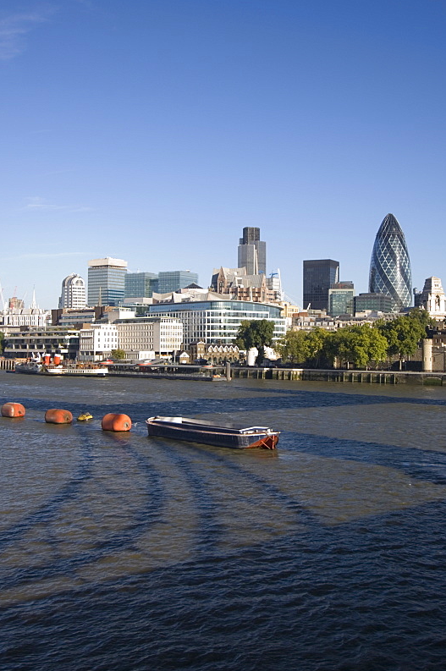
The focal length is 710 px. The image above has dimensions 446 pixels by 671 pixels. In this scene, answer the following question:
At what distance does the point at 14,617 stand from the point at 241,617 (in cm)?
704

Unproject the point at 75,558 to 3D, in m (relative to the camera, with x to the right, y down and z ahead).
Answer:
(-5.58, 8.47, 27.25)

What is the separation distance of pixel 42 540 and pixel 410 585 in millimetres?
14594

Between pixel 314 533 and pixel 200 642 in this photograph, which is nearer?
pixel 200 642

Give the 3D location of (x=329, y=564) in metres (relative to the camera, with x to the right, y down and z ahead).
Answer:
(4.00, 8.61, 27.02)

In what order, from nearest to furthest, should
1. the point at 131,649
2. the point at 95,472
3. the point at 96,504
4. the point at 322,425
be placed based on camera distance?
the point at 131,649 → the point at 96,504 → the point at 95,472 → the point at 322,425

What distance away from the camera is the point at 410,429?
64661 millimetres

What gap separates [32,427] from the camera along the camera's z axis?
67695mm

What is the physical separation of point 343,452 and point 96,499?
21668 millimetres

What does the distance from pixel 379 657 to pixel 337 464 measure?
27.2 meters

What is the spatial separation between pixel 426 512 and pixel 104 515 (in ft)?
50.7

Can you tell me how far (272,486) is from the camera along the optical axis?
133 ft

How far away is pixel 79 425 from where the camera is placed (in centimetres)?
6970

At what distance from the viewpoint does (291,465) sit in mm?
47352

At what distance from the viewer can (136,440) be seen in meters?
59.7

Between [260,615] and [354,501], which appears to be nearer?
[260,615]

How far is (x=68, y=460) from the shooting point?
160 feet

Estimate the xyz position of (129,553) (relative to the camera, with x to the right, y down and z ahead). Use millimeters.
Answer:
(-3643, 8475, 27892)

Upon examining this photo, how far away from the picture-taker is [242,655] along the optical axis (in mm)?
20255

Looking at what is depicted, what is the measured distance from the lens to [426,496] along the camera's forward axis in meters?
38.0

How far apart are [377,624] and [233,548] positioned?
25.7 feet

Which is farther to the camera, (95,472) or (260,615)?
(95,472)

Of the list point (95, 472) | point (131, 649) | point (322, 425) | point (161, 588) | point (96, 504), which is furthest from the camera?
point (322, 425)
